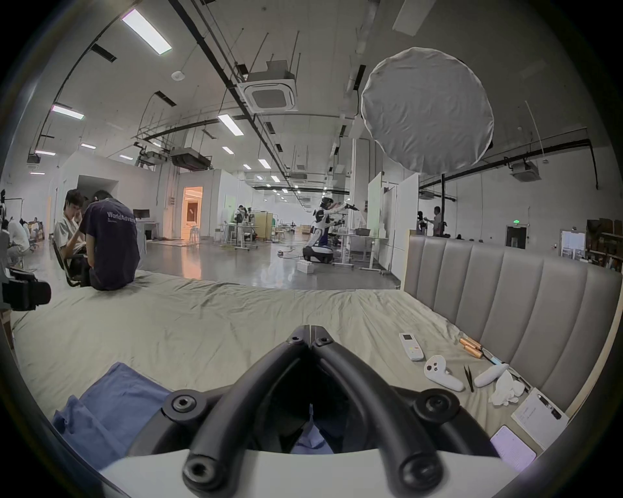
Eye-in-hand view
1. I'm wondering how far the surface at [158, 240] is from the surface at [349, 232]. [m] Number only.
6.90
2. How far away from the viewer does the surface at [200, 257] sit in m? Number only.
3.96
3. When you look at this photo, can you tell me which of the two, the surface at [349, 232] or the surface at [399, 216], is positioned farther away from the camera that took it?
surface at [349, 232]
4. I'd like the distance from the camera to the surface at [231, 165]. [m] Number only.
7.09
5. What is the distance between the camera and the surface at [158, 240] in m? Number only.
5.47
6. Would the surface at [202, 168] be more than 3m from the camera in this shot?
Yes.
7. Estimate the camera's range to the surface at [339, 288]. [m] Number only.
2.60
